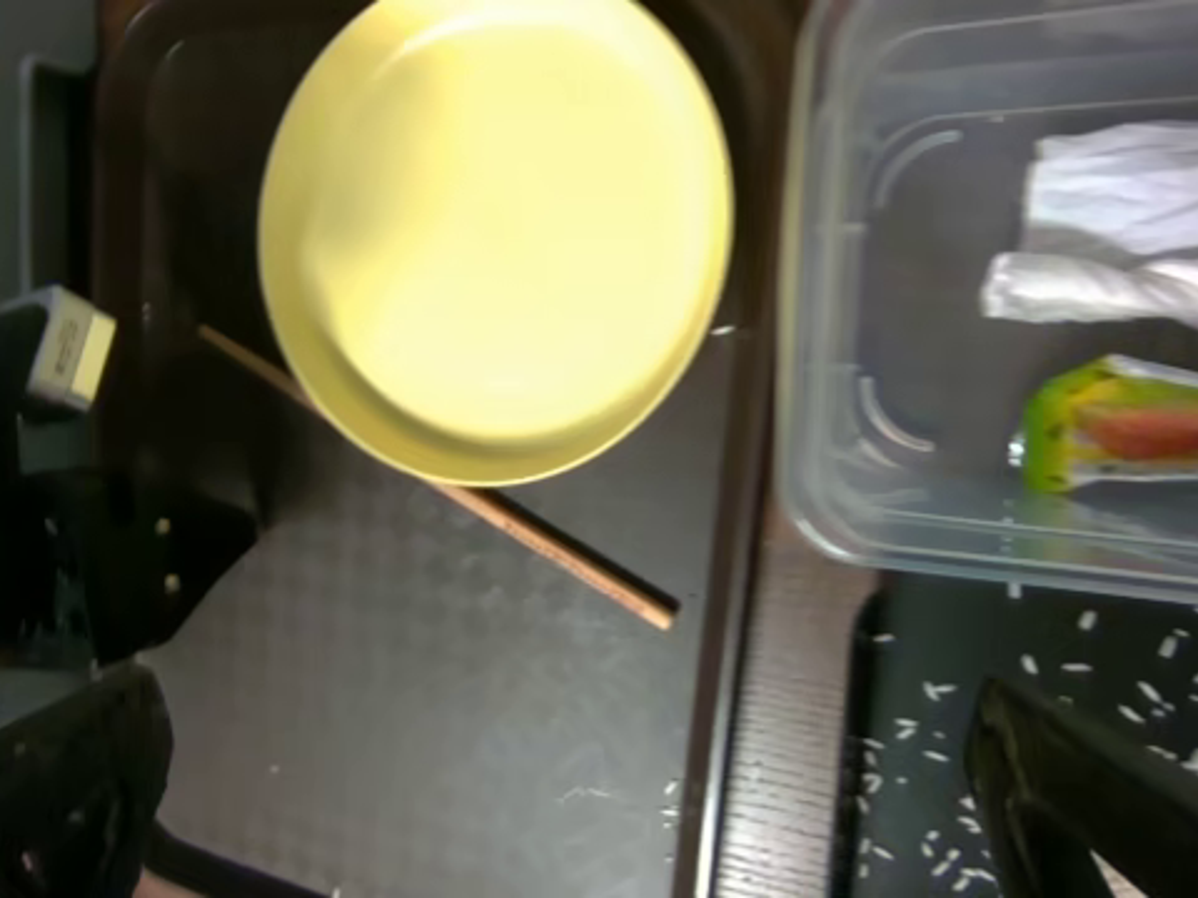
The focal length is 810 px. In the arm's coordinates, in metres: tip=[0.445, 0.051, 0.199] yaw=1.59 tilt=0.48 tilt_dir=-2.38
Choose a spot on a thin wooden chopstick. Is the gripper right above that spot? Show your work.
Thin wooden chopstick: pixel (477, 502)
Spot straight below the gripper: (748, 502)
Gap right in the picture ≈ -0.105 m
Gap up in the picture ≈ -0.006 m
Picture right, in the arm's axes = (cos(yaw), sin(yaw)) = (cos(1.59), sin(1.59)) = (-0.019, 1.000)
Picture up, in the arm's axes = (-sin(yaw), cos(yaw)) = (-1.000, -0.019)
Move = gap right × picture right + gap up × picture up = -0.105 × (-0.019, 1.000) + (-0.006) × (-1.000, -0.019) = (0.008, -0.105) m
Goal = tip + move = (0.445, 0.051) + (0.008, -0.105) = (0.453, -0.054) m
Length of the move = √(0.008² + (-0.105)²) = 0.105 m
Lined up (within 0.02 m)? 0.105 ≥ 0.02, so no
